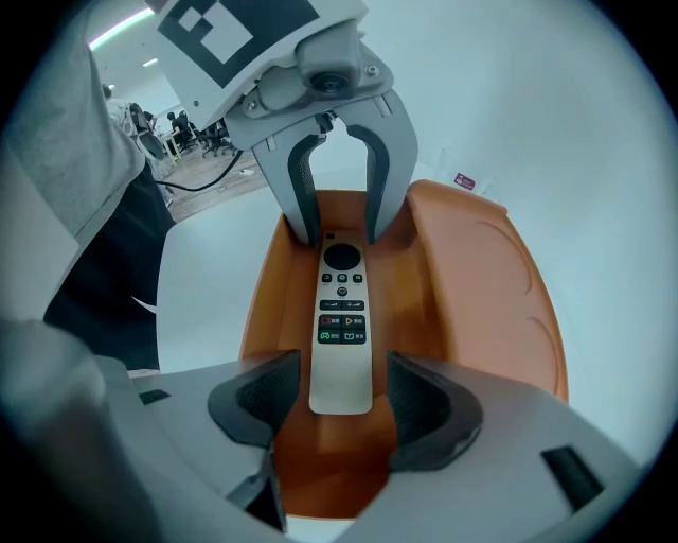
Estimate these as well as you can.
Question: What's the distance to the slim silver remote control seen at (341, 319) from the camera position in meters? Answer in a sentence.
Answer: I'd estimate 0.11 m.

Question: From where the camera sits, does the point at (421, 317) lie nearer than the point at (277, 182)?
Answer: Nope

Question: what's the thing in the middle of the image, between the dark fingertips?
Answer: It's a pale, slim remote control with dark buttons.

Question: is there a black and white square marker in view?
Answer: Yes, there's one at the top of the picture.

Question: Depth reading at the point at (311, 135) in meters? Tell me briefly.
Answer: 0.08 m, roughly.

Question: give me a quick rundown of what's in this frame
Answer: A pale remote with dark buttons lies in an orange container on a white surface, with gripper jaws above and below it. Someone in a grey top and dark trousers is at the left edge. Behind them is a room with office chairs and people in the distance.

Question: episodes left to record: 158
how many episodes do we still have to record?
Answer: There are 158 episodes left to record.

